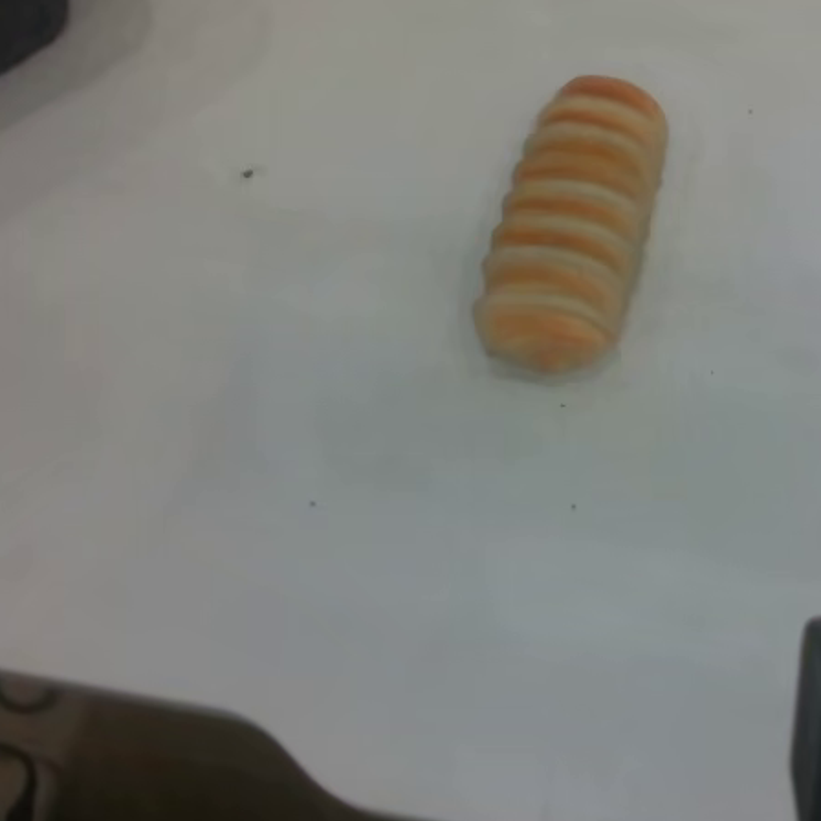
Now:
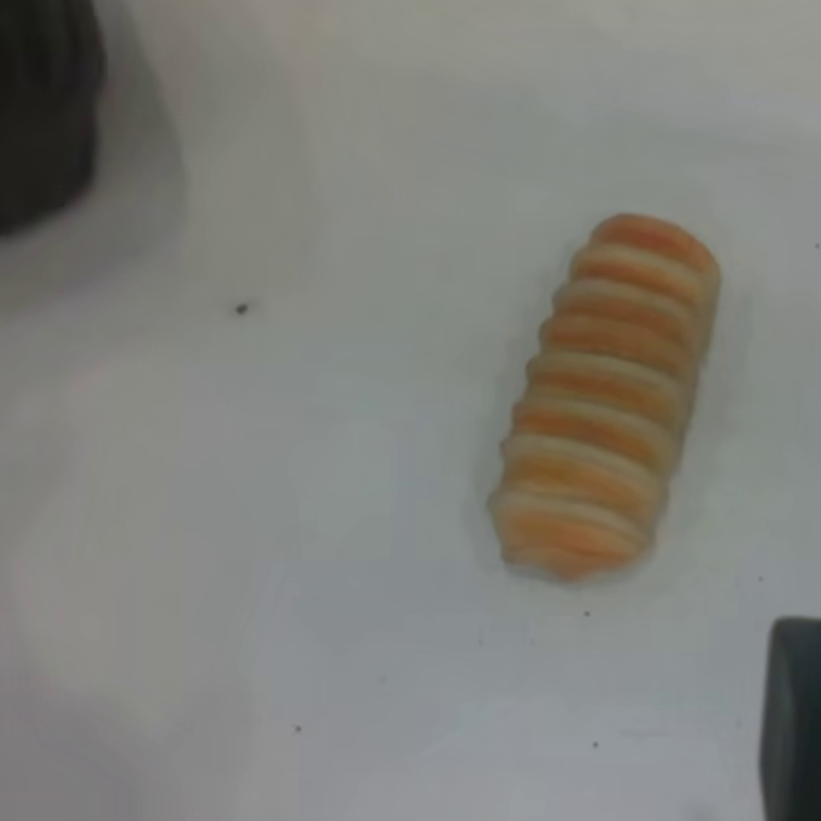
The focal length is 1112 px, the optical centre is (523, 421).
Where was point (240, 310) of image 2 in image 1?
[245, 176]
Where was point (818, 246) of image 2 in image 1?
[751, 111]
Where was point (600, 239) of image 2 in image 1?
[563, 94]
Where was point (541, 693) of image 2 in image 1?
[525, 469]
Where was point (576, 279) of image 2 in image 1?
[543, 126]
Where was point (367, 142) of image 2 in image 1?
[355, 37]
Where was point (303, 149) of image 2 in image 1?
[298, 43]
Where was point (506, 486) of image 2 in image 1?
[488, 292]
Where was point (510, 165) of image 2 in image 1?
[481, 53]
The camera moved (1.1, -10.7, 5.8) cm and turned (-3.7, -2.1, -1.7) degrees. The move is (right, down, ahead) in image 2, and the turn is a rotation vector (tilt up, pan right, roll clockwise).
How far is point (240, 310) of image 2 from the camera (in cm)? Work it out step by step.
Match in image 1: (245, 176)
Lens distortion: small
Corrected for the turn = (245, 176) rotated by (3.7, 2.1, 1.7) degrees = (292, 94)
Disparity in y = 94 - 310 = -216 px
Pixels from centre = 94 - 421 = -327 px
Depth = (focal length × move down - pixels from centre × move ahead) / disparity = (1112 × (-10.7) - (-327) × 5.8) / (-216) = (-11898.4 - (-1896.6)) / (-216) = -10001.8 / (-216) = 46.3 cm
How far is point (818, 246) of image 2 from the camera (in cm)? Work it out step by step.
Match in image 1: (751, 111)
Lens distortion: small
Corrected for the turn = (751, 111) rotated by (3.7, 2.1, 1.7) degrees = (809, 37)
Disparity in y = 37 - 246 = -209 px
Pixels from centre = 37 - 421 = -384 px
Depth = (focal length × move down - pixels from centre × move ahead) / disparity = (1112 × (-10.7) - (-384) × 5.8) / (-209) = (-11898.4 - (-2227.2)) / (-209) = -9671.2 / (-209) = 46.3 cm
